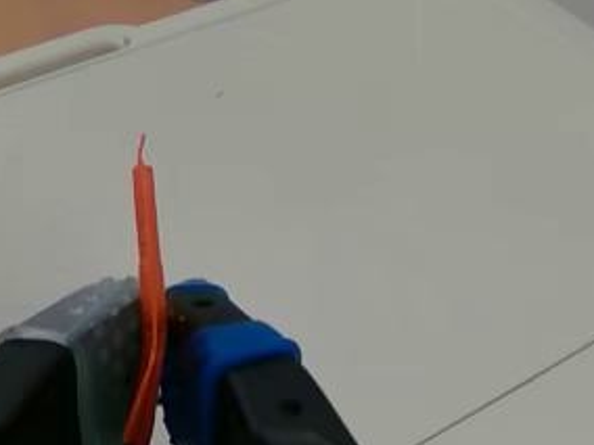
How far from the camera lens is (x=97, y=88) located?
399 millimetres

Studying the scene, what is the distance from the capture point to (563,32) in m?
0.453

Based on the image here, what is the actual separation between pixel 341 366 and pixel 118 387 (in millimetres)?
194

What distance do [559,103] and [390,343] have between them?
171 millimetres

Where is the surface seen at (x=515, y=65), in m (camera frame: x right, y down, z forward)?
(0.109, -0.078, 0.429)

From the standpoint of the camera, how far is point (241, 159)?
373mm

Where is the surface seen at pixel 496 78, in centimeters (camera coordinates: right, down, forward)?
(9.8, -7.1, 42.2)

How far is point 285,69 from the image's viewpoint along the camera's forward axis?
41.7 centimetres

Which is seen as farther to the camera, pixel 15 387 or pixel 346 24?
pixel 346 24

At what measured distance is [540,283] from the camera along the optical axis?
0.333m

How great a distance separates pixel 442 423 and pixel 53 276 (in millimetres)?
159

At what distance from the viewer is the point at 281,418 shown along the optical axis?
3.50 inches

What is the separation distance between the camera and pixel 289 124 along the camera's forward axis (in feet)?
1.280

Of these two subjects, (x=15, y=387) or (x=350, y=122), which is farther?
(x=350, y=122)

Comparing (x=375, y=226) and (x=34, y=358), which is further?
(x=375, y=226)

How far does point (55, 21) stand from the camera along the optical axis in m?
0.813

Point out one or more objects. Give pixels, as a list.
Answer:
- flat orange handle (145, 249)

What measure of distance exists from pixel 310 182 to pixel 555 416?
142 mm
